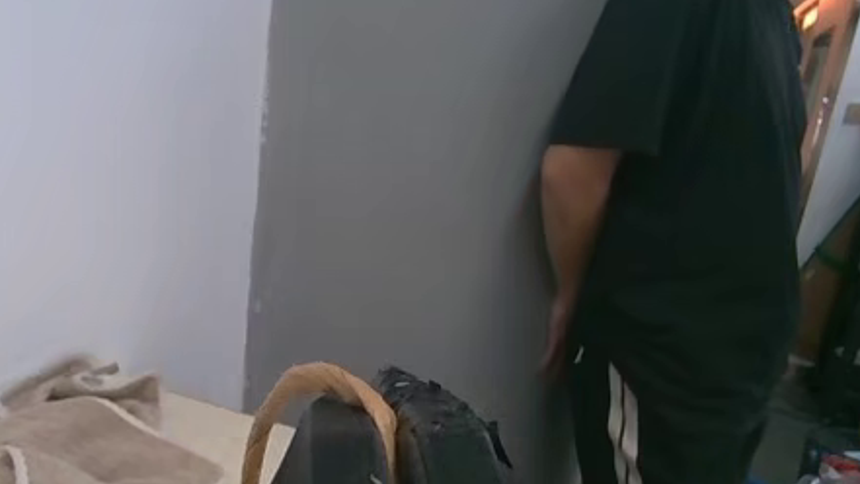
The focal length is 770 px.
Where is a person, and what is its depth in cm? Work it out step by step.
Pixel: (671, 207)
Endpoints: (549, 135), (797, 202)
Apparent size = √((797 − 549)² + (202 − 135)²) = 257 px
True size ≈ 29.5 cm
Depth = focal length × true size / apparent size = 770 × 29.5 / 257 = 88.4 cm
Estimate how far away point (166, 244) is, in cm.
90.1
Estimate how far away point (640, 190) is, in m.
0.889
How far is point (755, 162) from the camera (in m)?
0.858
